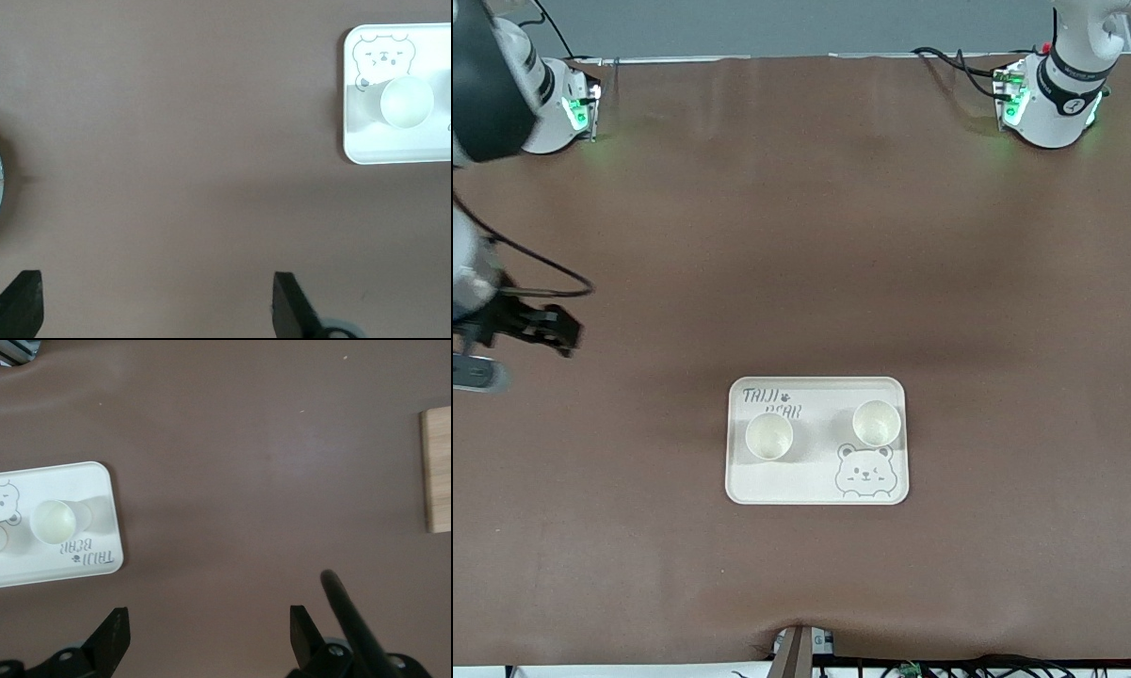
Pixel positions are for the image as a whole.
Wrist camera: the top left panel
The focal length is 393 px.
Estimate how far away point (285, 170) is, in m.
0.641
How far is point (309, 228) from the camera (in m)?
0.651
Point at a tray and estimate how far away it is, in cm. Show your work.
Location: (371, 141)
Endpoints: (421, 24), (424, 161)
Apparent span = sqrt((424 - 421)^2 + (161 - 24)^2) = 137 px
Actual span ≈ 22.1 cm
Distance = focal length * actual span / apparent span = 393 * 22.1 / 137 = 63.4 cm
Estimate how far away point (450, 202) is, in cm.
65.5
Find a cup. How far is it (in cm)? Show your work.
Location: (406, 100)
Endpoints: (362, 102), (433, 102)
Apparent span = 433 - 362 = 71 px
Actual span ≈ 10.1 cm
Distance = focal length * actual span / apparent span = 393 * 10.1 / 71 = 55.9 cm
